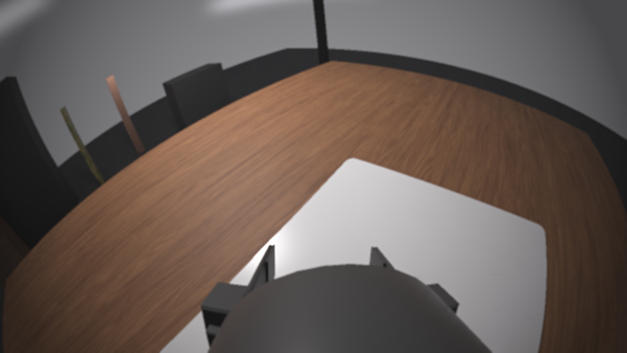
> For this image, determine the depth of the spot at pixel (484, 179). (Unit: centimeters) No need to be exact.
31cm
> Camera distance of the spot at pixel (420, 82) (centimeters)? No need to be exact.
68cm
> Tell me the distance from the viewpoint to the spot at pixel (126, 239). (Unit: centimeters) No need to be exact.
29cm
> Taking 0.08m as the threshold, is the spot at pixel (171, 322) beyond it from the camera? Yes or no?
Yes
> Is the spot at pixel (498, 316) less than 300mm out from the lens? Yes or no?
Yes
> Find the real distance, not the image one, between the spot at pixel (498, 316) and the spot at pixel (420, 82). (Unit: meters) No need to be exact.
0.71m
